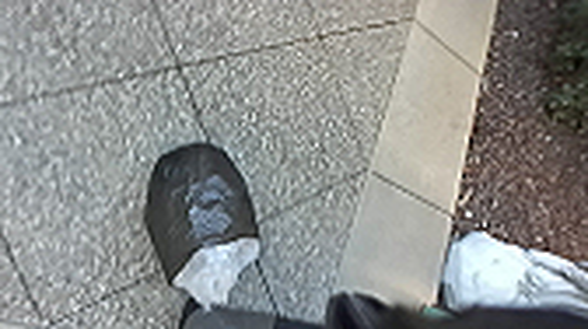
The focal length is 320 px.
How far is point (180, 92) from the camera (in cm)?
98.1
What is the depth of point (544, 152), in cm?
198.8
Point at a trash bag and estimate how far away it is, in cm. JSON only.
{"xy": [204, 229], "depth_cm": 72.8}
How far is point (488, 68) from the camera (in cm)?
179.0
